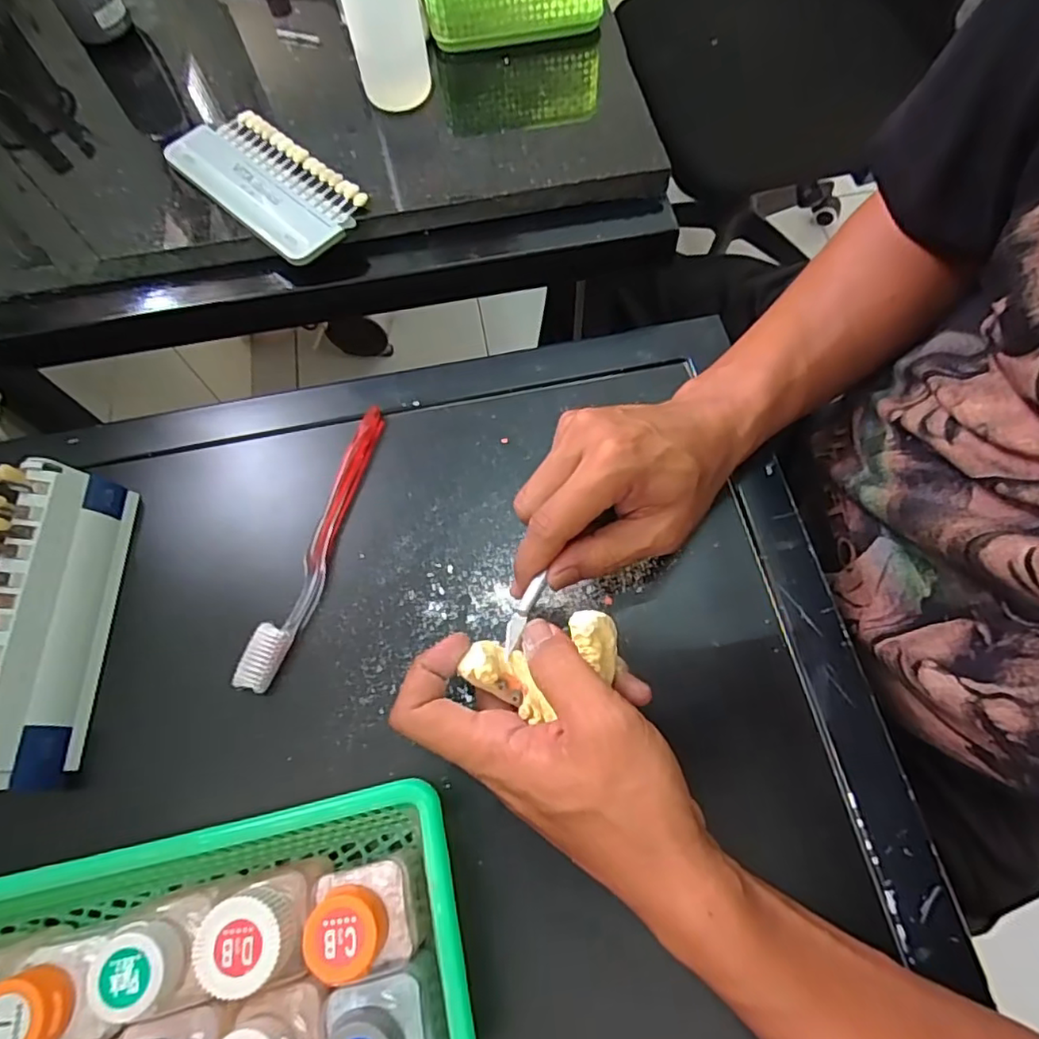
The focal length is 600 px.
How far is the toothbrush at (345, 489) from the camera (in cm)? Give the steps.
Edges: (383, 416), (244, 691)
True span parallel to the image plane ≈ 19.2 cm
Apparent span = sqrt((383 - 244)^2 + (691 - 416)^2) = 308 px
Distance = focal length * true span / apparent span = 600 * 19.2 / 308 = 37.4 cm
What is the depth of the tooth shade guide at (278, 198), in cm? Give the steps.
Edges: (199, 125), (341, 240)
True span parallel to the image plane ≈ 12.1 cm
Apparent span = sqrt((341 - 199)^2 + (240 - 125)^2) = 183 px
Distance = focal length * true span / apparent span = 600 * 12.1 / 183 = 39.7 cm
